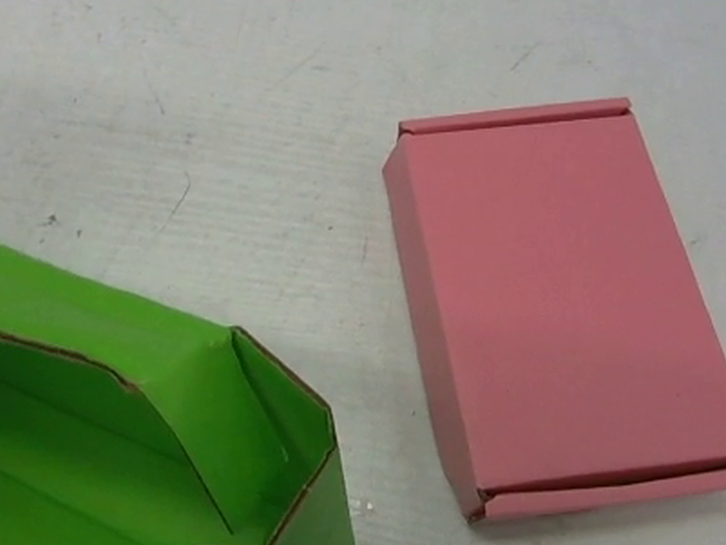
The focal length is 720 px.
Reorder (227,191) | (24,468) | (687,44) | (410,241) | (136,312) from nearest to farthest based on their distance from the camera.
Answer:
1. (136,312)
2. (24,468)
3. (410,241)
4. (227,191)
5. (687,44)

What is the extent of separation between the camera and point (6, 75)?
277 mm

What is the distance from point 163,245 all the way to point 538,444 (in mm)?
139

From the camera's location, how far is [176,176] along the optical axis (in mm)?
257

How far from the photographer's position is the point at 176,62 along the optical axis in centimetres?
28.3

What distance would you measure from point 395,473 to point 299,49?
0.172 metres

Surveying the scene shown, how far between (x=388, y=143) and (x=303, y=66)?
50 millimetres

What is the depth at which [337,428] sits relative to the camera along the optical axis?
21.6 centimetres

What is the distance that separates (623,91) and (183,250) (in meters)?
0.180

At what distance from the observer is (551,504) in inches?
7.26

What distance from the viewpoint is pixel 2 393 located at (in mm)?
208

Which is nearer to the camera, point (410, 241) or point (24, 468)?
point (24, 468)

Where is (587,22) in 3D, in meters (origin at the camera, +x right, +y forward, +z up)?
(0.092, 0.302, 0.103)

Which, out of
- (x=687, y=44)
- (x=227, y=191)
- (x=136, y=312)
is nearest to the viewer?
(x=136, y=312)

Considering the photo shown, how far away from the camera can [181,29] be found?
0.291 metres

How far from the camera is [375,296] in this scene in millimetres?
238

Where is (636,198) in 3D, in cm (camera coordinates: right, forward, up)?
(8.6, 22.9, 2.3)

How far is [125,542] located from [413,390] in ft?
0.311

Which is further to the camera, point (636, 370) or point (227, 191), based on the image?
point (227, 191)

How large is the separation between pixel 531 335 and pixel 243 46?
167 millimetres

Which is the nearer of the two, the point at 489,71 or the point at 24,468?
the point at 24,468

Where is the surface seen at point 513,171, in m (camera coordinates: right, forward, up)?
(0.048, 0.232, 0.032)

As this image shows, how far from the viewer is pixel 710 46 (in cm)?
29.9
